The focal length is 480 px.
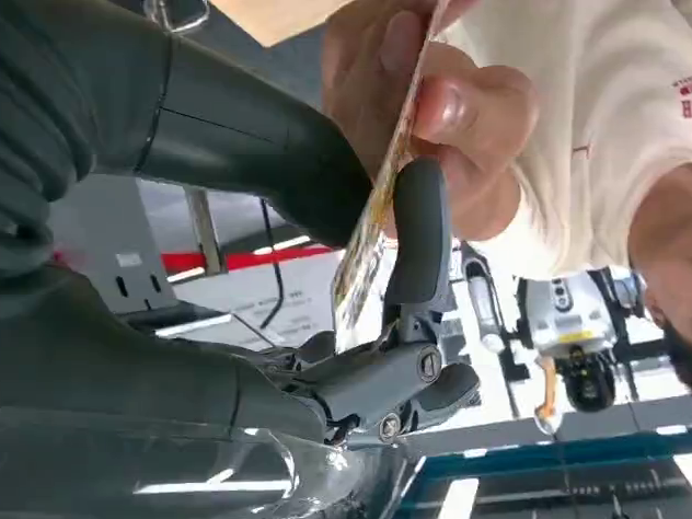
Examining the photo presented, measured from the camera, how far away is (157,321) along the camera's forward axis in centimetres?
108.4

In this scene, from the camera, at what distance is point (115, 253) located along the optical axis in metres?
1.08

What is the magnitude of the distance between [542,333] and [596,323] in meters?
0.19

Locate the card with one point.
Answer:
(379, 216)

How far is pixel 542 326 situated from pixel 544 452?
260.3 centimetres

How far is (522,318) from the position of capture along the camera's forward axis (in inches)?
68.21

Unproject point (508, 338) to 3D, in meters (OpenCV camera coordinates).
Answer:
(0.639, 0.312, 1.817)

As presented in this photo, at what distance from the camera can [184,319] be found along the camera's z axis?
1153 millimetres

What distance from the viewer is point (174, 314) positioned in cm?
113.2

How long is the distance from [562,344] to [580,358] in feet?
0.34

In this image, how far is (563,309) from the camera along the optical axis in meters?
1.63

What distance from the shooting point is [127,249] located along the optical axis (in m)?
1.11

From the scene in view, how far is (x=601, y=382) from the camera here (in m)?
1.69

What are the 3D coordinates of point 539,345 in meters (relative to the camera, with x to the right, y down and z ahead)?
(0.704, 0.313, 1.674)
